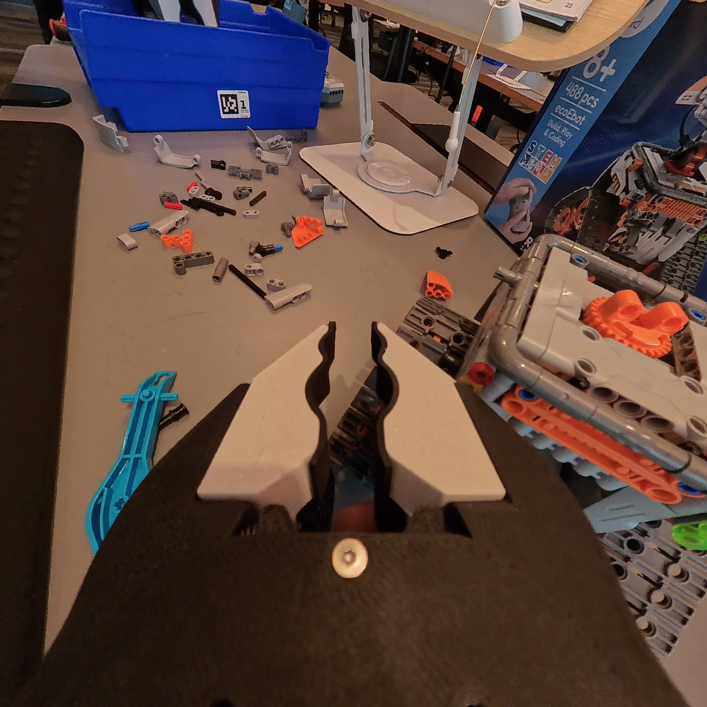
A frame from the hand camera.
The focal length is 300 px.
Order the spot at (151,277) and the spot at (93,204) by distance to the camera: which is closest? The spot at (151,277)
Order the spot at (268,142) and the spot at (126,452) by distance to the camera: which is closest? The spot at (126,452)
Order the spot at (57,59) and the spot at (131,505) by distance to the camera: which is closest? The spot at (131,505)
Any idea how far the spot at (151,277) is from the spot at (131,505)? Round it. 23 cm
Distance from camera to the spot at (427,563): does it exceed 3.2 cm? Yes
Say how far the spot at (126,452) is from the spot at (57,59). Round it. 70 cm
